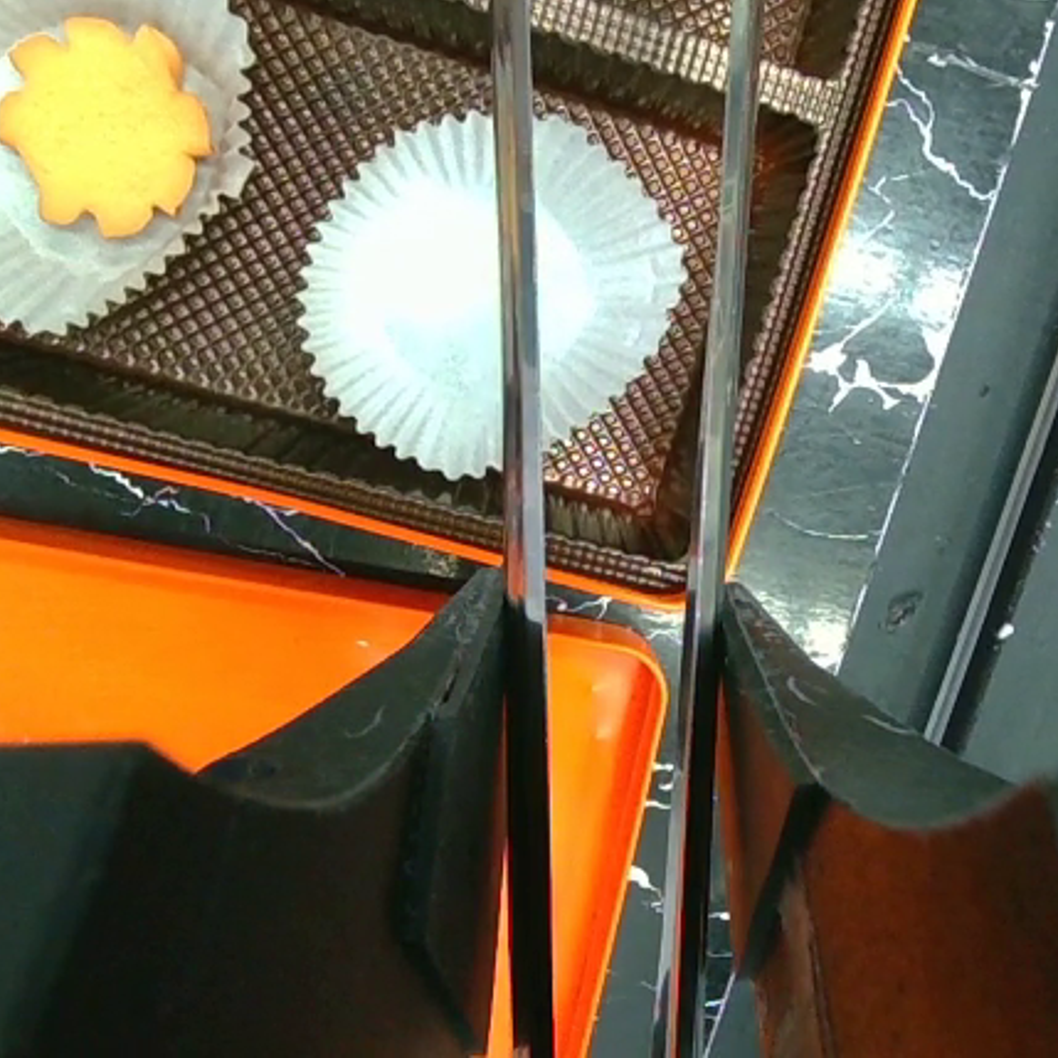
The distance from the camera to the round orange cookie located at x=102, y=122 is 200 mm.
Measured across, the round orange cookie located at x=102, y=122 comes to 36 mm.
